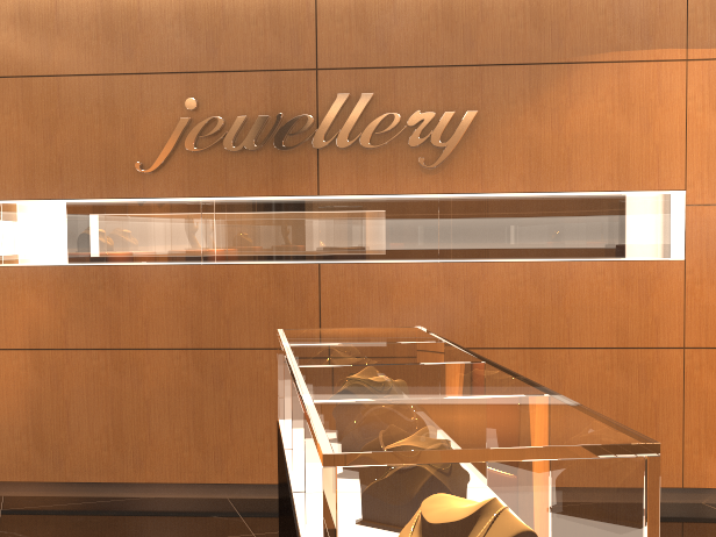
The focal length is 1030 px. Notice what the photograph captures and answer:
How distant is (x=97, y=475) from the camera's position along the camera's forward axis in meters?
6.33

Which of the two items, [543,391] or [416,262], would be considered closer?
[543,391]

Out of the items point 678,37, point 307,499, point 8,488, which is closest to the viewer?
point 307,499

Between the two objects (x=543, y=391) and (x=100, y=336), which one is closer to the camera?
(x=543, y=391)

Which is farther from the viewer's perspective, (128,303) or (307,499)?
(128,303)

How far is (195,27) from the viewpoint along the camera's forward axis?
620cm

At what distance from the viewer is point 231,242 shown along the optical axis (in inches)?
245

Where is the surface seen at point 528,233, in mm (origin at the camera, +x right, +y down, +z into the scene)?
(1003, -208, 6090)

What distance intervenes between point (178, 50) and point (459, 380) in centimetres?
413

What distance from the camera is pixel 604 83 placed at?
6025 mm

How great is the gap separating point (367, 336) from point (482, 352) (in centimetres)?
237

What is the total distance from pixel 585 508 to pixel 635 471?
11 centimetres

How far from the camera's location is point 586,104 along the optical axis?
19.8 feet

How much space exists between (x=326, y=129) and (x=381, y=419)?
13.7ft

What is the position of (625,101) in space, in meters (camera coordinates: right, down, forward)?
(1.55, -0.97, 6.02)

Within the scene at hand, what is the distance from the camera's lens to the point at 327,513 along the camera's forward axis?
1755 mm

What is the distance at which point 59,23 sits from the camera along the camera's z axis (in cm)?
627

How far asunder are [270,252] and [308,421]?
4.12 meters

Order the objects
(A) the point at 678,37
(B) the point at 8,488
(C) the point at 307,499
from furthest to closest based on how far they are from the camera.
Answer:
(B) the point at 8,488
(A) the point at 678,37
(C) the point at 307,499

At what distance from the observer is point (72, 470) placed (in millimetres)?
6339

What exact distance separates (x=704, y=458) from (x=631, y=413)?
50 cm

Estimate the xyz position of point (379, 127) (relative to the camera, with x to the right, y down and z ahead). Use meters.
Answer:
(0.13, -0.83, 6.13)

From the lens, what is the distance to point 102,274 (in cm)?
629
